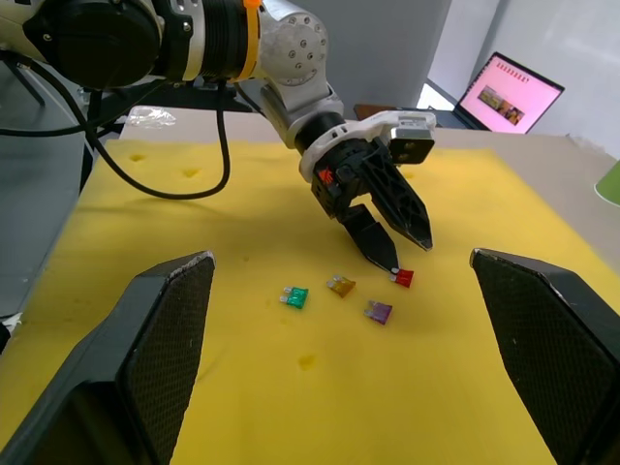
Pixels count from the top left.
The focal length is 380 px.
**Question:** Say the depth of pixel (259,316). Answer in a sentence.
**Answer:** Pixel (259,316) has a depth from the camera of 0.271 m.

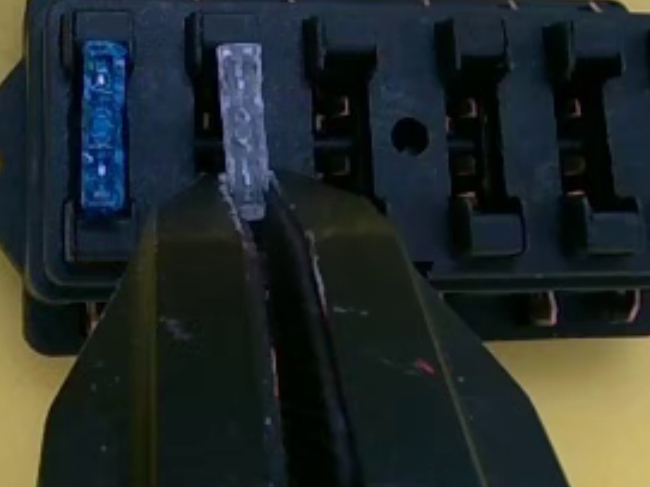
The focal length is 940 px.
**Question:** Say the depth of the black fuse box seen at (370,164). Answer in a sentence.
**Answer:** The black fuse box seen at (370,164) has a depth from the camera of 0.119 m.

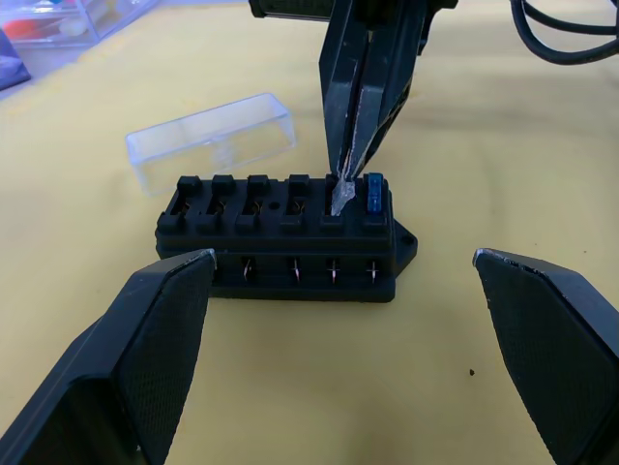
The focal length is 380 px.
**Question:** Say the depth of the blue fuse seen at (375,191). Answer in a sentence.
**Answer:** The blue fuse seen at (375,191) has a depth from the camera of 0.140 m.

